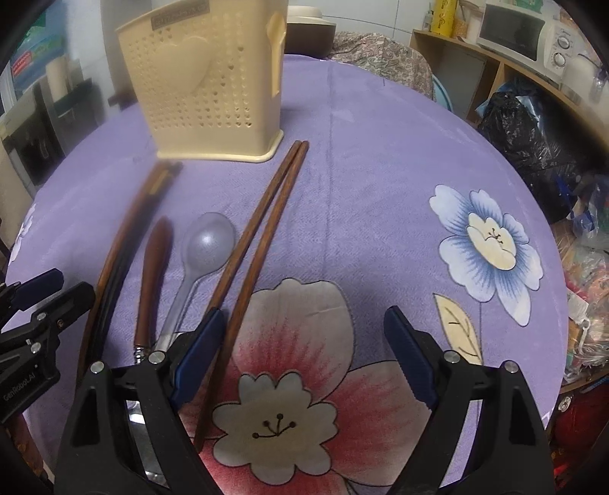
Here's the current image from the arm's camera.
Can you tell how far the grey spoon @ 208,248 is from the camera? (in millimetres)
It's 133 millimetres away.

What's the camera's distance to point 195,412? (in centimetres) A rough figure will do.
9 centimetres from the camera.

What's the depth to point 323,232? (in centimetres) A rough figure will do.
That's 15 centimetres.

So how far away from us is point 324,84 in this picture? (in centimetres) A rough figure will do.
33 centimetres.

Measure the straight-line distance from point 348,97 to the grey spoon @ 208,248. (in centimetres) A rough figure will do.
31 centimetres

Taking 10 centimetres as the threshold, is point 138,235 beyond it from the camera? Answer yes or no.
yes

